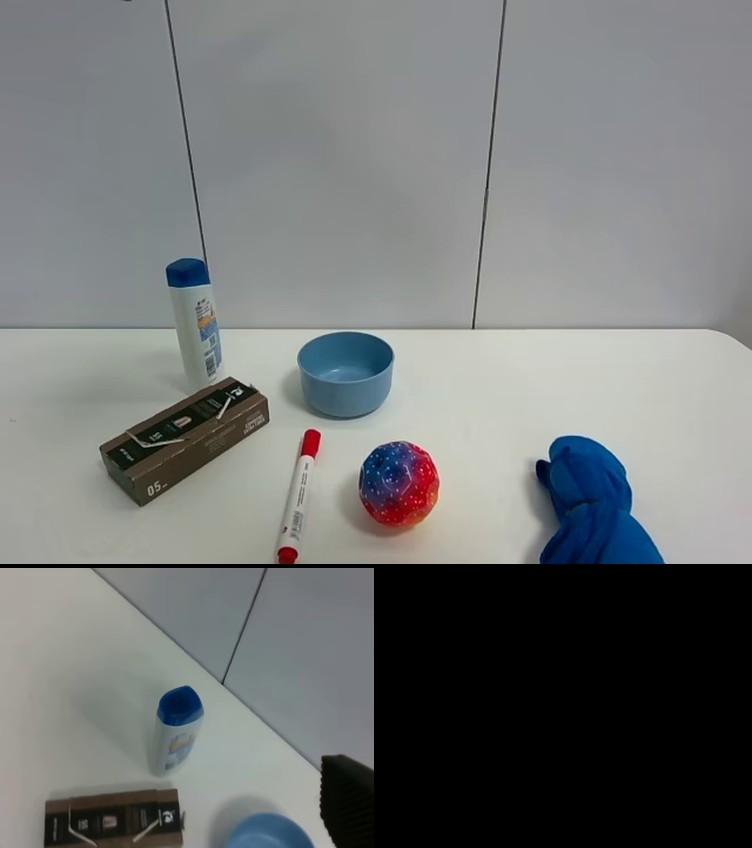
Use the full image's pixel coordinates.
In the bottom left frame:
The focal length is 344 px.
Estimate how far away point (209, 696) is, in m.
0.65
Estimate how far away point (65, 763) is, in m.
0.52
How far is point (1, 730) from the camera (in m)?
0.53
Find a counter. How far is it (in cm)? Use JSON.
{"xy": [48, 670], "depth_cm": 60.1}
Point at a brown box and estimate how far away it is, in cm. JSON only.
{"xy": [113, 830], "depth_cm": 46.5}
